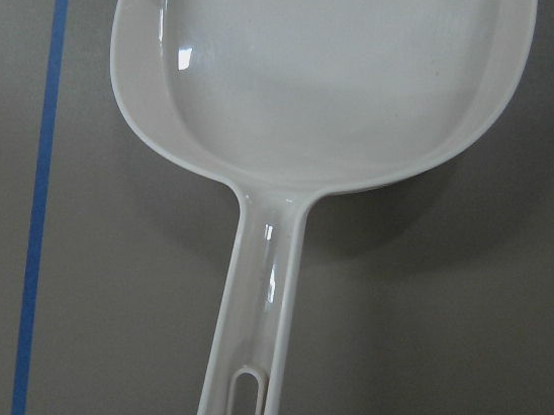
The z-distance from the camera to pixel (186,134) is 28 cm.
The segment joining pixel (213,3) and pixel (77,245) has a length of 17 cm.
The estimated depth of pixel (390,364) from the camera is 25 cm.
